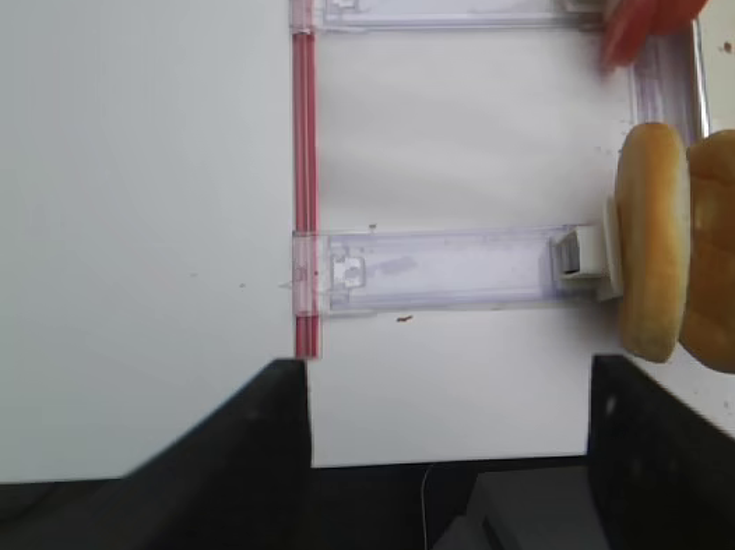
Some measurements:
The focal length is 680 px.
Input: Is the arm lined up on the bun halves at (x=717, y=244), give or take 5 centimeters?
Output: no
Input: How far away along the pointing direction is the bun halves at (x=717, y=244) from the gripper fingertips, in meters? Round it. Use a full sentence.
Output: The fingertips would draw level with the bun halves at (x=717, y=244) after a forward move of 0.14 meters.
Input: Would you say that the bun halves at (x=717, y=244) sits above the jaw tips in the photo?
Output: Yes.
